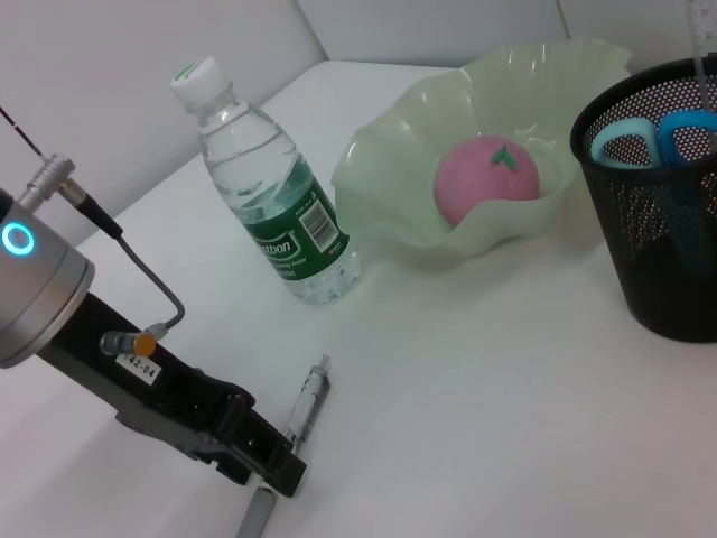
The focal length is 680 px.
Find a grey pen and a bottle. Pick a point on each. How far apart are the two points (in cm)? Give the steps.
Grey pen: at (317, 386), depth ≈ 40.9 cm
Bottle: at (264, 179), depth ≈ 42.3 cm
Gap in the image plane ≈ 13.1 cm
Depth gap = 42.3 - 40.9 = 1.4 cm
Total distance = √(gap in the image plane² + depth gap²) = √(13.1² + 1.4²) = 13.2 cm
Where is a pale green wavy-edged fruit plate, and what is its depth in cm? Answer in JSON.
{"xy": [523, 94], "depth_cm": 51.3}
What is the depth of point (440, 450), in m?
0.341
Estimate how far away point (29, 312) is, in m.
0.267
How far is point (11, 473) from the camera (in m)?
0.504
